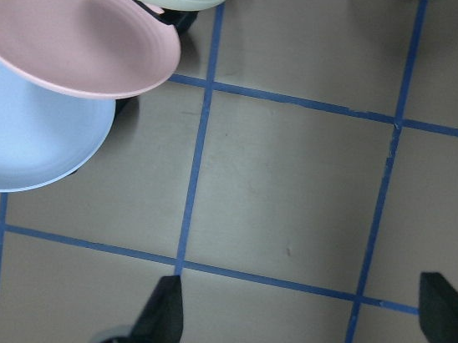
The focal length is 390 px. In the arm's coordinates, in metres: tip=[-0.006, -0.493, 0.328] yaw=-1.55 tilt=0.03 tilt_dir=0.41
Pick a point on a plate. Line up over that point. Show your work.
Plate: at (77, 37)
Spot straight below the gripper: (283, 167)
Offset right in the picture ≈ -0.214 m
Offset up in the picture ≈ 0.151 m
Picture right, in the arm's axes = (cos(yaw), sin(yaw)) = (cos(-1.55), sin(-1.55)) = (0.021, -1.000)
Picture up, in the arm's axes = (-sin(yaw), cos(yaw)) = (1.000, 0.021)
Move = offset right · picture right + offset up · picture up = -0.214 · (0.021, -1.000) + 0.151 · (1.000, 0.021) = (0.147, 0.217) m
Target = tip + move = (-0.006, -0.493) + (0.147, 0.217) = (0.141, -0.276) m
Distance to move = √(0.147² + 0.217²) = 0.262 m
Lined up before the move (within 0.02 m)? 0.262 ≥ 0.02, so no
